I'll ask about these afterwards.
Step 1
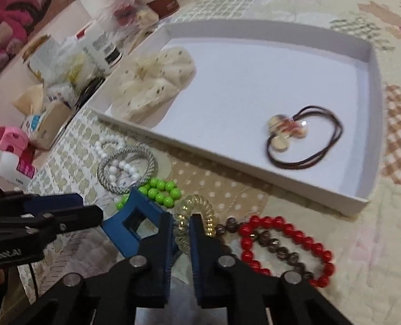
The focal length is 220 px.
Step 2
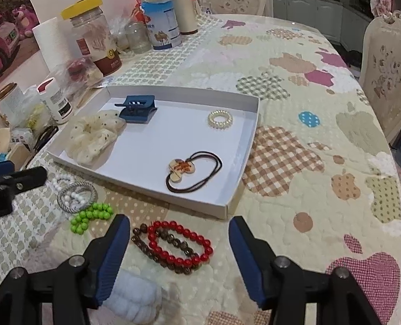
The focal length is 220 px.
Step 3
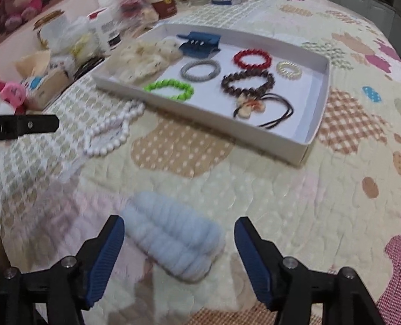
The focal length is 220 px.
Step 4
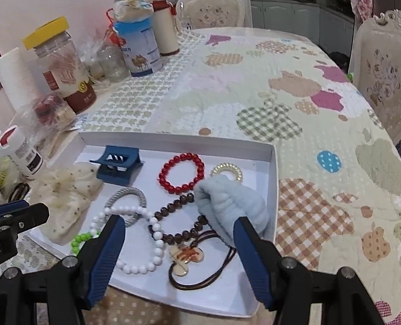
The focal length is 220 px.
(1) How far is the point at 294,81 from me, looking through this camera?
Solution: 43.8 centimeters.
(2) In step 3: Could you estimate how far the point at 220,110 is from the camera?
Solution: 25.7 centimeters.
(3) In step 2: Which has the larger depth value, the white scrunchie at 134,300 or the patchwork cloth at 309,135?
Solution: The patchwork cloth.
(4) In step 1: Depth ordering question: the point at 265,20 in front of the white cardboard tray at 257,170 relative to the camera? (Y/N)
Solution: N.
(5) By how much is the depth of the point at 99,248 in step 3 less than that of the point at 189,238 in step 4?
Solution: 14.3 centimeters.
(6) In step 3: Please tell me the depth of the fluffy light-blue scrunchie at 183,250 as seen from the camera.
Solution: 13.8 centimeters.
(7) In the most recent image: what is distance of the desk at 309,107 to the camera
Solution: 36.9 centimeters.
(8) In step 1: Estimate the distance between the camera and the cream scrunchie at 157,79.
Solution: 24.0 centimeters.
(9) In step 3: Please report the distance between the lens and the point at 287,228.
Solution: 17.3 centimeters.
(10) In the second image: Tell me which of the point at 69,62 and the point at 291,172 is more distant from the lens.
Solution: The point at 69,62.
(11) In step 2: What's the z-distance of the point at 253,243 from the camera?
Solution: 9.3 centimeters.
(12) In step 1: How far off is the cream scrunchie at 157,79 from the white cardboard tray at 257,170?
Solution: 16.6 centimeters.
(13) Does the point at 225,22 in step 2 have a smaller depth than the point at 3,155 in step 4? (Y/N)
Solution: N.
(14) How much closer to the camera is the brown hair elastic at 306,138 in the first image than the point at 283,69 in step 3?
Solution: 11.7 centimeters.
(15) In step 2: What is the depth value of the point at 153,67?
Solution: 54.0 centimeters.
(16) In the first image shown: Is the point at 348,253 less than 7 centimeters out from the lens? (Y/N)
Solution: N.
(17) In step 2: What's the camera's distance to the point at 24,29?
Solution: 35.2 centimeters.
